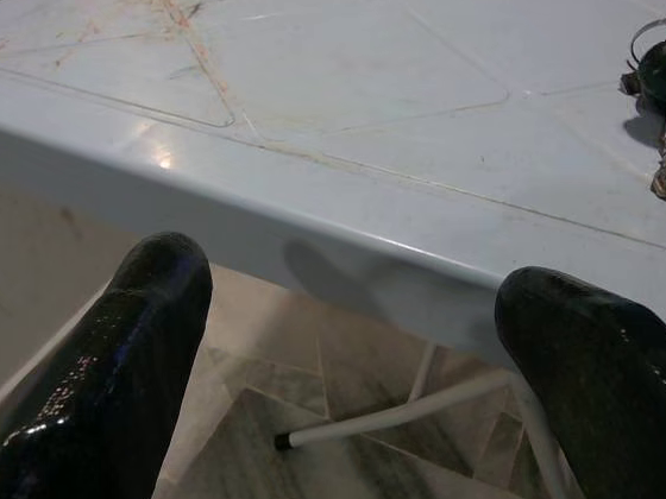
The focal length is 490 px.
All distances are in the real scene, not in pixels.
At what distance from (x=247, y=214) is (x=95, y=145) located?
0.079 metres

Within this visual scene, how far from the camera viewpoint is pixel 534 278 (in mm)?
97

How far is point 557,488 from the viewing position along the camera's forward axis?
0.648 meters

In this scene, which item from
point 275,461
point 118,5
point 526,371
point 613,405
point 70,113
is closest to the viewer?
point 613,405

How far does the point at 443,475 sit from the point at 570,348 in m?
0.849

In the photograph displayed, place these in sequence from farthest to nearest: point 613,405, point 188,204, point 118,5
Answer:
1. point 118,5
2. point 188,204
3. point 613,405

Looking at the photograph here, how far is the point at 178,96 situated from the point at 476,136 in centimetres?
13.5

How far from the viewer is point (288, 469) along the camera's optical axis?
0.838 metres

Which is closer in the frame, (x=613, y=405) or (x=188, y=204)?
(x=613, y=405)

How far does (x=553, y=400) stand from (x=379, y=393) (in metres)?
0.866

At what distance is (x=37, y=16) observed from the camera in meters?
0.295

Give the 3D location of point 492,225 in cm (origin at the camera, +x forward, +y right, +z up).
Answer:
(16.2, 5.4, 0.8)

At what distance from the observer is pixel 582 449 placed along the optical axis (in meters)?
0.077

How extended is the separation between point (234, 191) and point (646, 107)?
0.174m

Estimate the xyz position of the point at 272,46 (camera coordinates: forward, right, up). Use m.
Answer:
(0.256, -0.032, 0.108)

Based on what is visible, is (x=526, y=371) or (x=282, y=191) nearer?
(x=526, y=371)

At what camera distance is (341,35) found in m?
0.262

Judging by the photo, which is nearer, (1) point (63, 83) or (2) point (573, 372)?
(2) point (573, 372)

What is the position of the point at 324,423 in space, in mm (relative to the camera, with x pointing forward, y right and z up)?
(883, -16, -319)

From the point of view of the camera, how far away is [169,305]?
0.075 meters

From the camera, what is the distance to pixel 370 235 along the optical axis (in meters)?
0.161

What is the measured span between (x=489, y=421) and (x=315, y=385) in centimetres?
32.6

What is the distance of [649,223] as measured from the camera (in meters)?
0.161
